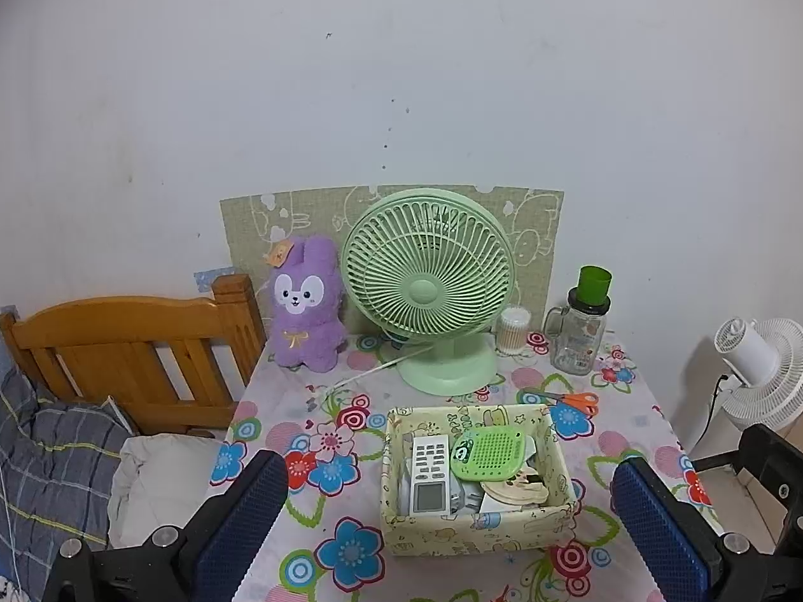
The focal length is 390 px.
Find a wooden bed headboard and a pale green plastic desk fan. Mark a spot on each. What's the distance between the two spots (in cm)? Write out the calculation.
Wooden bed headboard: at (125, 352), depth: about 68.4 cm
Pale green plastic desk fan: at (427, 292), depth: about 45.8 cm
Offset in the image plane: about 73.3 cm
Depth offset = 68.4 - 45.8 = 22.6 cm
Straight-line distance = sqrt(offset in the image plane^2 + depth offset^2) = sqrt(73.3^2 + 22.6^2) = 76.7 cm
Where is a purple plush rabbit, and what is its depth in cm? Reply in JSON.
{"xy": [307, 305], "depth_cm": 60.1}
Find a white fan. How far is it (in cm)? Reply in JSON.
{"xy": [768, 371], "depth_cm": 64.7}
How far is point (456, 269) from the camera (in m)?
0.439
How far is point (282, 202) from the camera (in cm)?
58.3
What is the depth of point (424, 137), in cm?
54.7
